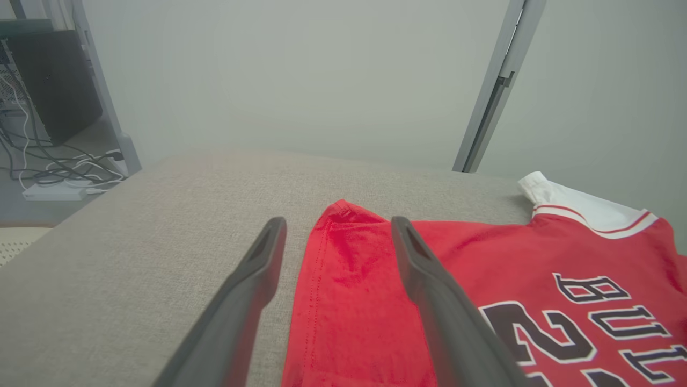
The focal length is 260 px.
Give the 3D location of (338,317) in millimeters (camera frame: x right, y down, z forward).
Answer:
(-4, 76, 182)

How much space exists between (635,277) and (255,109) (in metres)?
0.728

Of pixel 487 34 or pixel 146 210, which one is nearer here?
pixel 146 210

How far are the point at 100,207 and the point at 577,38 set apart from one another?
0.886m

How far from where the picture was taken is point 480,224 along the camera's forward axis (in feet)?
0.840

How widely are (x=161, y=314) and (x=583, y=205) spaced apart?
434mm

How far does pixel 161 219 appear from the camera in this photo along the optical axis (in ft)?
0.856

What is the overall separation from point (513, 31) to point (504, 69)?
7.5cm

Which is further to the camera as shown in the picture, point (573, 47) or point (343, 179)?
point (573, 47)

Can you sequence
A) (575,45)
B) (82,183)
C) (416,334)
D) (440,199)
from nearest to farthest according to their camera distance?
1. (416,334)
2. (440,199)
3. (575,45)
4. (82,183)

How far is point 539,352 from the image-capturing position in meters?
0.174

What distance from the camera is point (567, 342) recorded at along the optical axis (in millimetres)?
180

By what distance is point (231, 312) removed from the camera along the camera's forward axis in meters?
0.066

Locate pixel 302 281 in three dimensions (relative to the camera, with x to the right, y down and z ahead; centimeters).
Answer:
(-3.1, 5.8, 20.4)

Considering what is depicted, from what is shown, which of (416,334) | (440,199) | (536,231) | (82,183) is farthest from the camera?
(82,183)

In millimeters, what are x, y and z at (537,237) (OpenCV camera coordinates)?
(192, 30, 257)

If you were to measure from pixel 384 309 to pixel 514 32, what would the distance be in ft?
2.188

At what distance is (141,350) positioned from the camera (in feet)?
0.525

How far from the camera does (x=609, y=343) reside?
0.181 m

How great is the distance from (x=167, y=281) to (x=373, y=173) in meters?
0.273

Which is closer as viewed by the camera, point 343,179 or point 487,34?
point 343,179

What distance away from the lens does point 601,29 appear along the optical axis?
51.7cm

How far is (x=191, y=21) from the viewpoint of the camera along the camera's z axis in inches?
22.36
